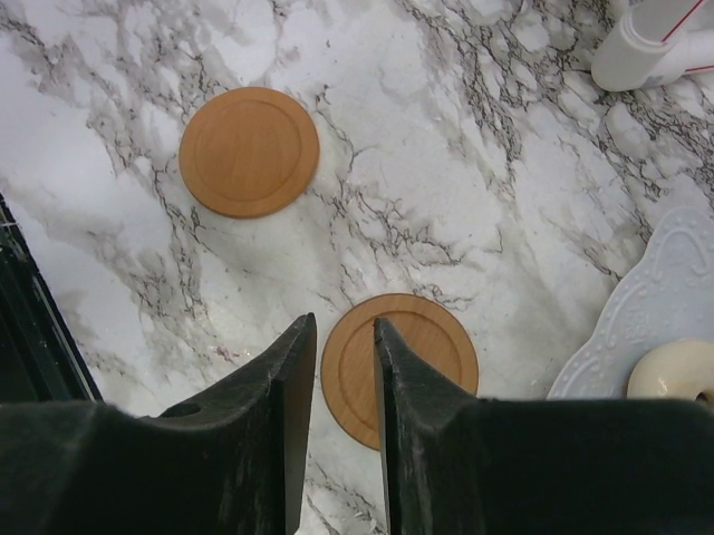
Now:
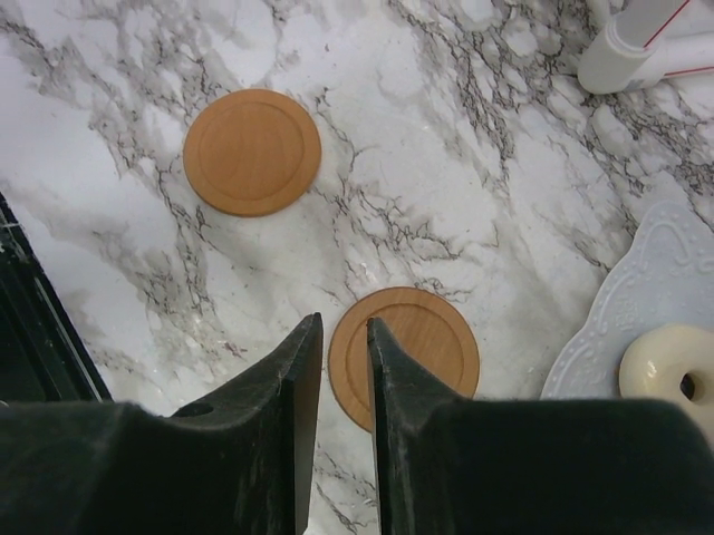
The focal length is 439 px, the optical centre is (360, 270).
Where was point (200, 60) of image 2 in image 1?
[198, 57]
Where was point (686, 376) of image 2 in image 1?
[701, 395]
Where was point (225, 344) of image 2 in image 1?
[217, 349]
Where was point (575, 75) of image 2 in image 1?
[588, 71]
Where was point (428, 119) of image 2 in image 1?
[432, 118]
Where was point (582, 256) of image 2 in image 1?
[592, 264]
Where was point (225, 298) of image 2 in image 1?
[219, 301]
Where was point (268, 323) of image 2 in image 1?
[261, 328]
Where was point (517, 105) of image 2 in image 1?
[525, 103]
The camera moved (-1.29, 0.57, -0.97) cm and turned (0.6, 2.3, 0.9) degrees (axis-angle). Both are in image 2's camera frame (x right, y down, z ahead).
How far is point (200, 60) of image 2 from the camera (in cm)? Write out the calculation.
Same point in image 1: (198, 57)
Lens distortion: small
Without the rotation = (198, 57) rotated by (-0.6, -2.3, -0.9) degrees = (175, 62)
Disparity in x = 175 - 200 = -25 px
Pixels from centre = 175 - 360 = -185 px
Depth = (focal length · move right - pixels from centre · move ahead) / disparity = (439 · (-1.29) - (-185) · (-0.97)) / (-25) = (-566.31 - 179.45) / (-25) = -745.76 / (-25) = 29.8 cm
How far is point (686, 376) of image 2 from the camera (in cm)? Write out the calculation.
Same point in image 1: (701, 395)
Lens distortion: small
Without the rotation = (701, 395) rotated by (-0.6, -2.3, -0.9) degrees = (676, 391)
Disparity in y = 391 - 376 = 15 px
Pixels from centre = 391 - 270 = 121 px
Depth = (focal length · move down - pixels from centre · move ahead) / disparity = (439 · 0.57 - 121 · (-0.97)) / 15 = (250.23 - (-117.37)) / 15 = 367.6 / 15 = 24.5 cm
